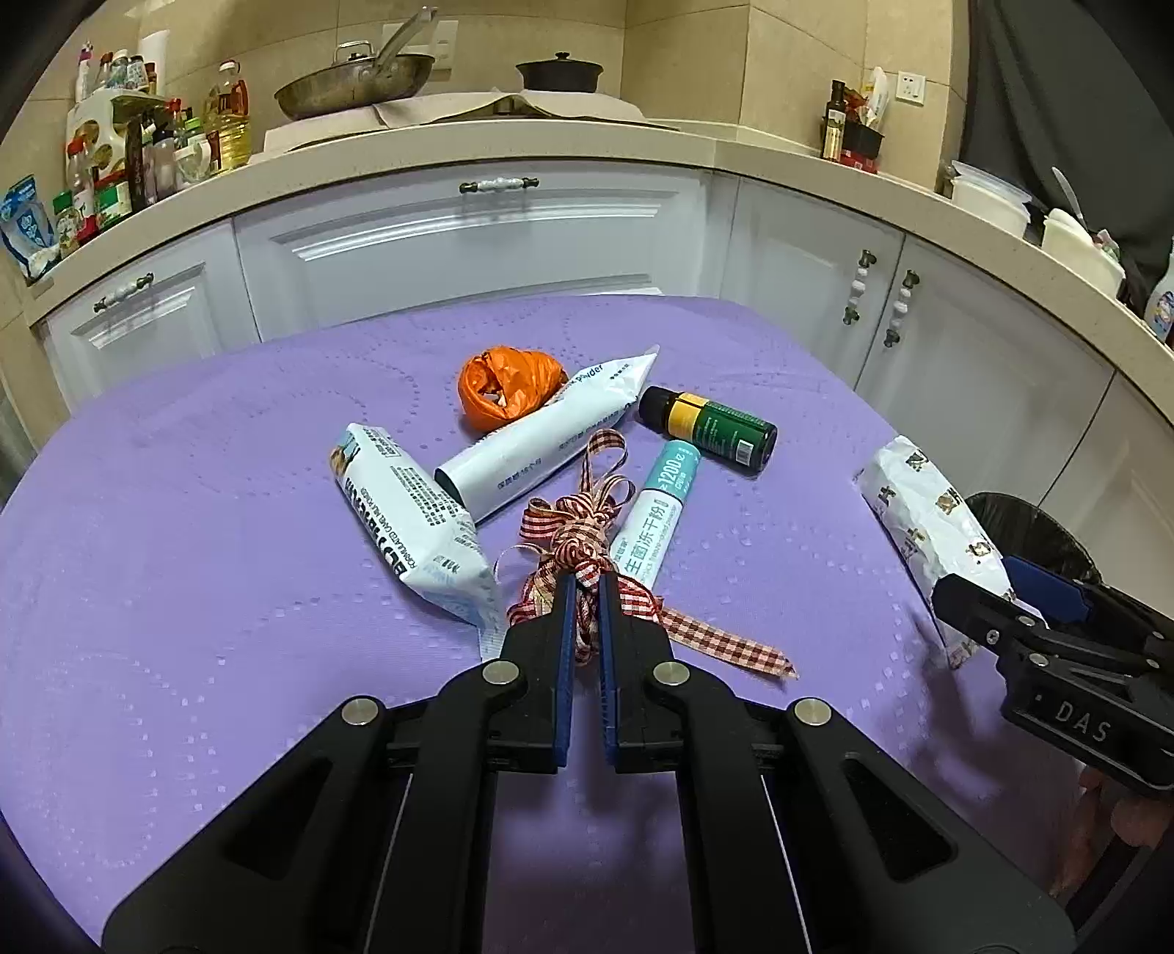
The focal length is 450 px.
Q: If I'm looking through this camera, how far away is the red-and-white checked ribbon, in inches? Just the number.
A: 5.7
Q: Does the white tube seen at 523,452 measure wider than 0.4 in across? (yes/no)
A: yes
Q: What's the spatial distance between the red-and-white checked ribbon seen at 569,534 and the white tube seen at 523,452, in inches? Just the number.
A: 2.0
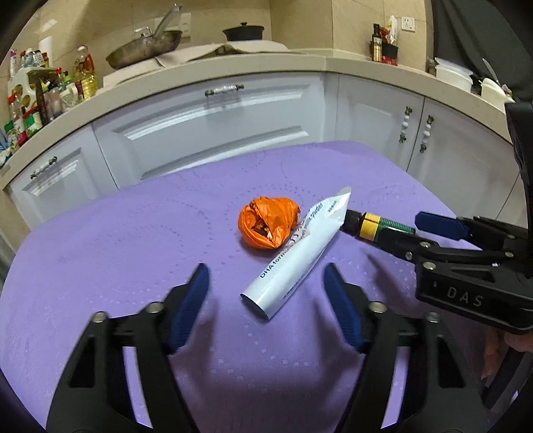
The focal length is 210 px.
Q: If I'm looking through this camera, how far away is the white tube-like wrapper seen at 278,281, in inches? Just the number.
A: 5.0
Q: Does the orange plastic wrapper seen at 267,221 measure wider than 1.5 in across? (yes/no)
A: yes
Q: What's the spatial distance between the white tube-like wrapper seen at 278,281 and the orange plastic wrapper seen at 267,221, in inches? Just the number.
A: 2.0
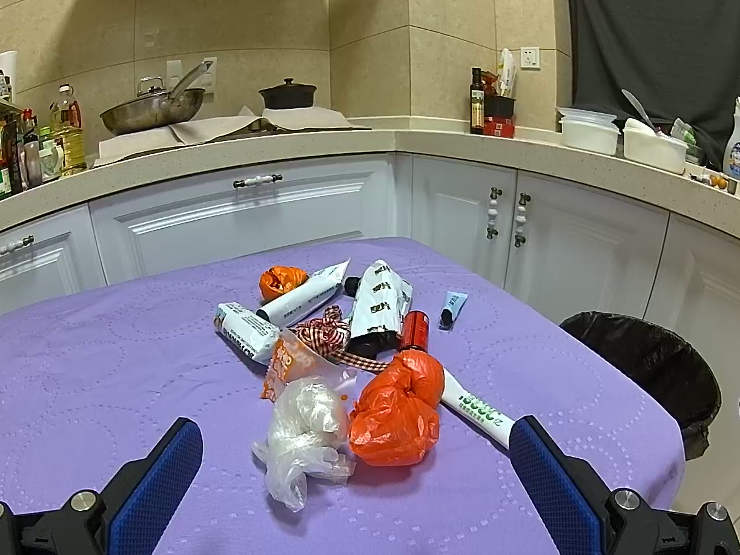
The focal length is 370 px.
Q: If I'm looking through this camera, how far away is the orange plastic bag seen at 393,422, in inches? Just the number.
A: 7.7
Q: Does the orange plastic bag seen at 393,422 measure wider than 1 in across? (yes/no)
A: yes
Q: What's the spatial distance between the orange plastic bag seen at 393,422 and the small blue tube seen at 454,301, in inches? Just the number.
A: 8.0
